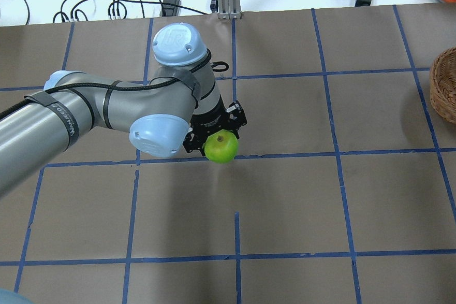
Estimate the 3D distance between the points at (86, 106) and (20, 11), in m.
1.003
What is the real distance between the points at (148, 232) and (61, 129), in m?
0.420
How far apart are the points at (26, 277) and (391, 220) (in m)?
0.814
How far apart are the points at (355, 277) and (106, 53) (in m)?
0.878
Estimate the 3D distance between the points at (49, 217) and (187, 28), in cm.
57.4
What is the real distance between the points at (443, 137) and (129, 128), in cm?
75.0
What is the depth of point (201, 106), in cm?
62.1
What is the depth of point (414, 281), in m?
0.747
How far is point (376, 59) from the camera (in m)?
0.984
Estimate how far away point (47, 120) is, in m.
0.441
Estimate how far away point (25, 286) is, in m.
0.781
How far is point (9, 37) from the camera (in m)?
1.094
